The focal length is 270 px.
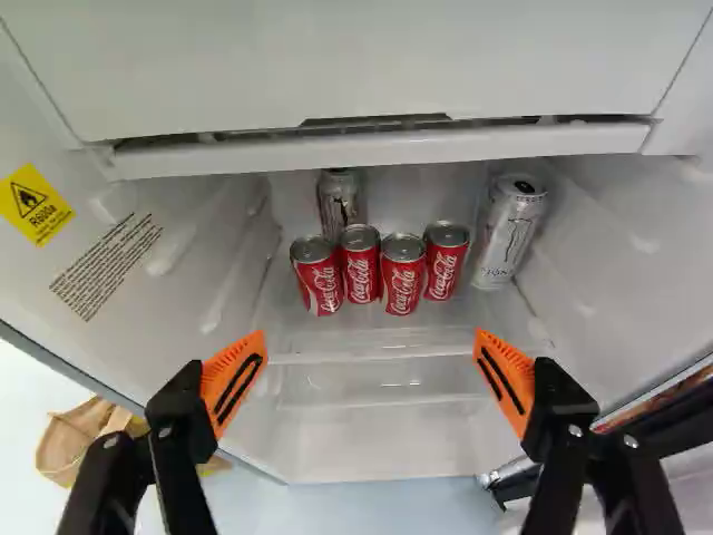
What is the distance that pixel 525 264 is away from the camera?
37.2 centimetres

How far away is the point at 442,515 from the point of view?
50.4 centimetres

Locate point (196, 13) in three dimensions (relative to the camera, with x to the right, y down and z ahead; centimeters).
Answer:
(-7.2, -11.1, 10.6)

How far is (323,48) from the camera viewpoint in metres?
0.119

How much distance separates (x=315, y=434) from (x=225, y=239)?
45.4cm

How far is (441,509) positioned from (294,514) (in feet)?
0.940

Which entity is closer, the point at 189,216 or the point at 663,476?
the point at 663,476

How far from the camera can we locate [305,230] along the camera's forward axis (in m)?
0.499

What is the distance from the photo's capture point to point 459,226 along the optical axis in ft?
1.104

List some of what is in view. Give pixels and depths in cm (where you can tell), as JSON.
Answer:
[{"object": "white panel", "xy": [368, 60], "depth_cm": 12.4}, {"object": "taller silver can", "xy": [508, 231], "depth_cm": 31.0}, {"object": "fridge shelf", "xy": [379, 342]}]

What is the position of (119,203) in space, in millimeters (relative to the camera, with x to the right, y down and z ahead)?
(-170, -53, 177)

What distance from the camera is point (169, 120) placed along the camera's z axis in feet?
0.447

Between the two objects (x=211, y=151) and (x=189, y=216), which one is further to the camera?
(x=189, y=216)

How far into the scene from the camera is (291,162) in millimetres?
167

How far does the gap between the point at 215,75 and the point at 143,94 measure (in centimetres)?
3.9

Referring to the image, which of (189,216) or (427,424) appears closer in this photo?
(189,216)

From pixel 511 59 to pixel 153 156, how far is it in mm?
205

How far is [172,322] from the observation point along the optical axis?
22.4 centimetres
